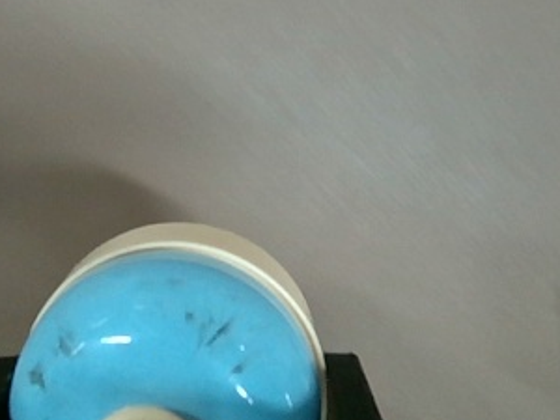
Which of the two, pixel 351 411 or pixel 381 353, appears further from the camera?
pixel 381 353

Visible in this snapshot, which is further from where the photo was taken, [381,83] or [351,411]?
[381,83]

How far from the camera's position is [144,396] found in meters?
0.12

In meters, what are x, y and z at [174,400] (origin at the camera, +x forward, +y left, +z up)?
(0.121, 0.017, -0.031)

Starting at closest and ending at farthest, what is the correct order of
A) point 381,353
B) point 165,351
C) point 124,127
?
point 165,351, point 124,127, point 381,353

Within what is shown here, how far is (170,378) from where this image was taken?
12.1 cm

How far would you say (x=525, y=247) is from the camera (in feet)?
0.76

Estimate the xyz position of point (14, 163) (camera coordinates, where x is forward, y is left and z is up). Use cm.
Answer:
(20.6, 7.8, 1.4)

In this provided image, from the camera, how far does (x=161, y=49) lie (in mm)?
207

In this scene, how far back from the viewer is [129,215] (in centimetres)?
21.3

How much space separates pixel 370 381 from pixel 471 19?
114 millimetres

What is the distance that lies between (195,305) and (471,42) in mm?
138

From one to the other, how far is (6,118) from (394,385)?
0.14 meters

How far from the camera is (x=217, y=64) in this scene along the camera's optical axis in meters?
0.21

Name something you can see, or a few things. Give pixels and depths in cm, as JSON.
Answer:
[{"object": "blue bell", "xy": [174, 402], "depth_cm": 12.1}]

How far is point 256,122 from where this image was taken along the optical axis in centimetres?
21.4

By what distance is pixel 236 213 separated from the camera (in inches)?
8.53

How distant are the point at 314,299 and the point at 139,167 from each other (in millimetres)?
66
